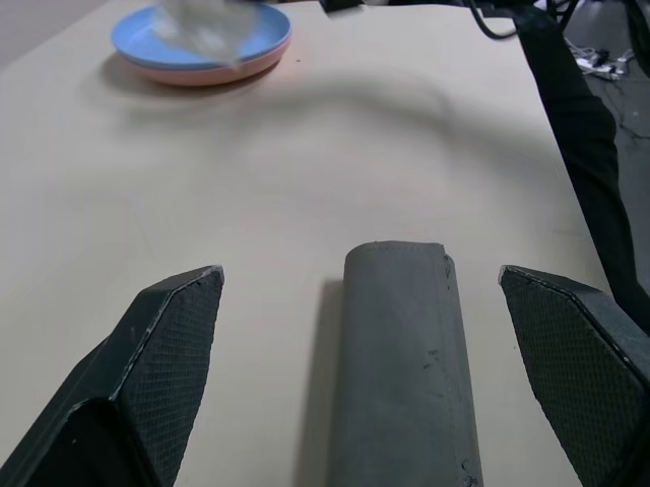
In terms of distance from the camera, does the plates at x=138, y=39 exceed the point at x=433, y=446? yes
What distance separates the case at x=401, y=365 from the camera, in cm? 16.8
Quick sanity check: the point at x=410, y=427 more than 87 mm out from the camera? yes
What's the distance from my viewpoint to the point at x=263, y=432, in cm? 17.9
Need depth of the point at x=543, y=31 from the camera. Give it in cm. 94.3
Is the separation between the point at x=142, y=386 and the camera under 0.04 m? no
